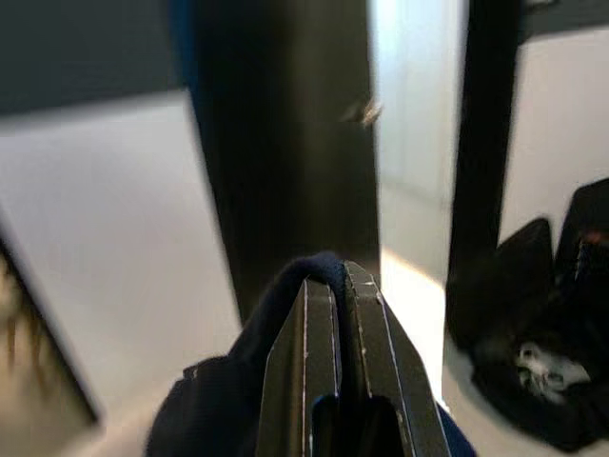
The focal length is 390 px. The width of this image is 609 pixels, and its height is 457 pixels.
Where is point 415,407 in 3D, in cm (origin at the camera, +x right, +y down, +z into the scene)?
(1.8, 3.0, 6.3)

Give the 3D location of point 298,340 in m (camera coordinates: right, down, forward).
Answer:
(-0.002, 0.022, 0.074)

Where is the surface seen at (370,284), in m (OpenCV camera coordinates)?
(0.015, 0.014, 0.089)

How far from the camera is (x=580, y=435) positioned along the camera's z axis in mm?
940

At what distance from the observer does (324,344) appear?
0.241 feet

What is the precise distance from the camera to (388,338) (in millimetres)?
74

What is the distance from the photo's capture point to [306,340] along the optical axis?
0.242ft

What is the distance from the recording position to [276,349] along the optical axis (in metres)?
0.075

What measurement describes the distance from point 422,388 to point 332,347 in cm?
1.7

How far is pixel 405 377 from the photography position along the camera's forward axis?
0.222 feet

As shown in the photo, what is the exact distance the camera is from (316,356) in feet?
0.232

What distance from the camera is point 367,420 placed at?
0.214 feet

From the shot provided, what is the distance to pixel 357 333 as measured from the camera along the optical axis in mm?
75
